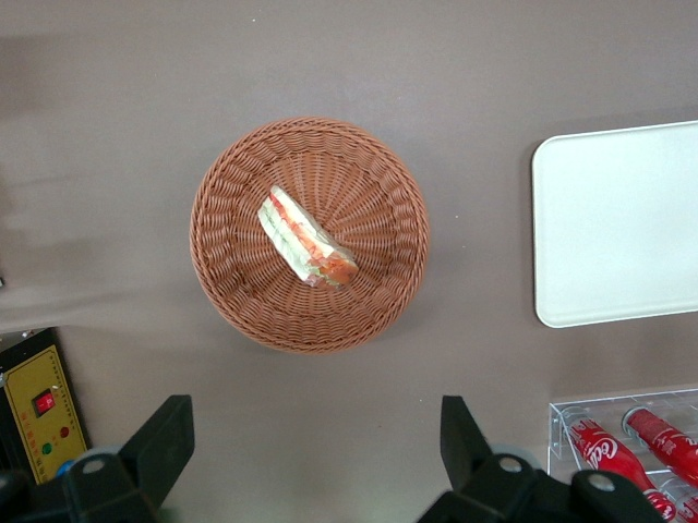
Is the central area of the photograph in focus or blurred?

It is in focus.

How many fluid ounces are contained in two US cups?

Two US cups contain 16 US fluid ounces.

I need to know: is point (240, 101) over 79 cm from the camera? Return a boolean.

False

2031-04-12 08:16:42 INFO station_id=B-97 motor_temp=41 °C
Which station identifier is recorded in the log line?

The recorded station identifier is B-97.

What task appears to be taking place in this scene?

A robotic gripper appears to be positioned for handling food and drink items on a surface.

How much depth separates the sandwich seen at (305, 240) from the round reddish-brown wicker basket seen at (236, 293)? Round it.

9 cm.

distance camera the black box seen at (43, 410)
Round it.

54 cm.

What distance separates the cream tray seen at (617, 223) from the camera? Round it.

58 cm.

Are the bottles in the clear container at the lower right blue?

No, they are red.

